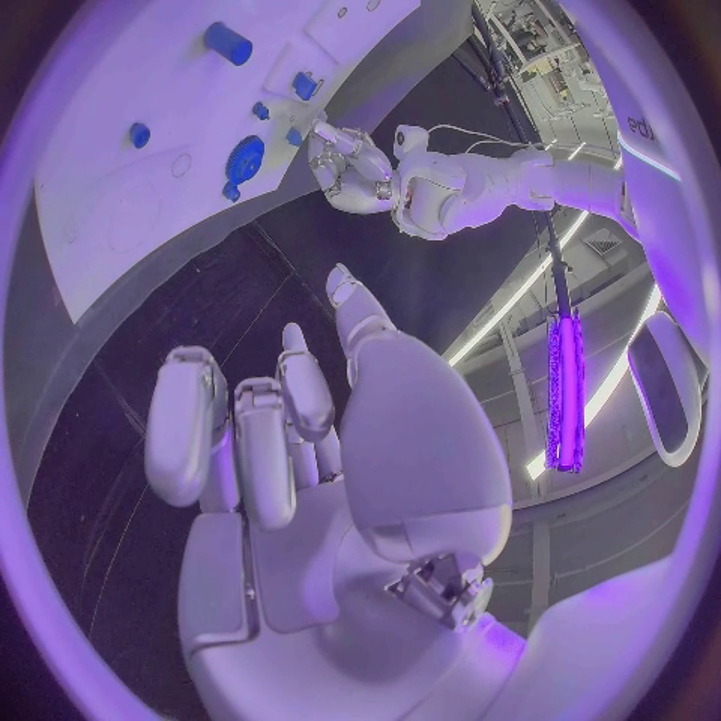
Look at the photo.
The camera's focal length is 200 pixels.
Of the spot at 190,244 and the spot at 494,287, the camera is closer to the spot at 190,244.
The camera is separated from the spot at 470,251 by 1046mm.
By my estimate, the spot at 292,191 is 439mm from the camera.
